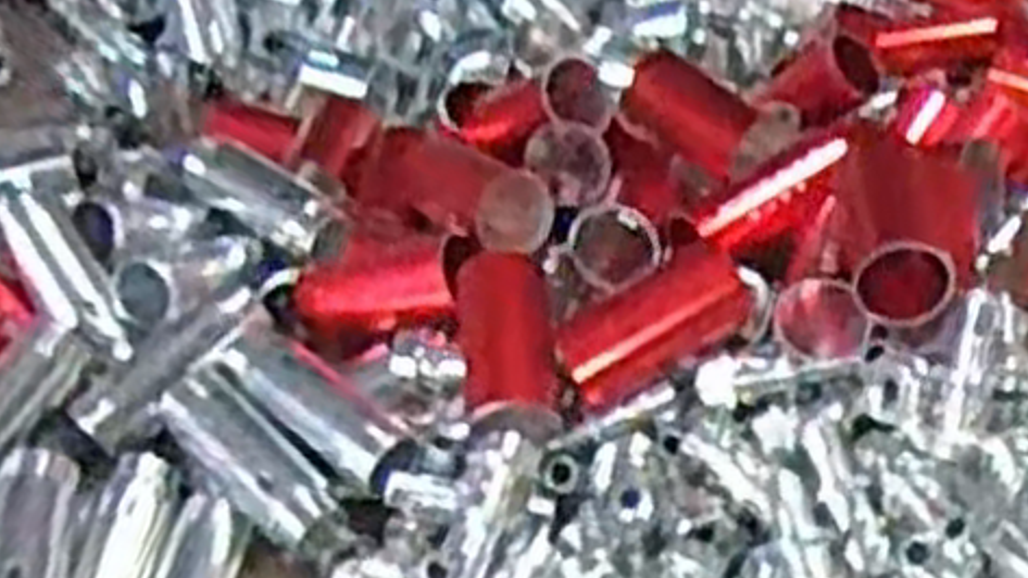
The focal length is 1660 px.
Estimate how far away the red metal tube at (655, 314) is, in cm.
52.9
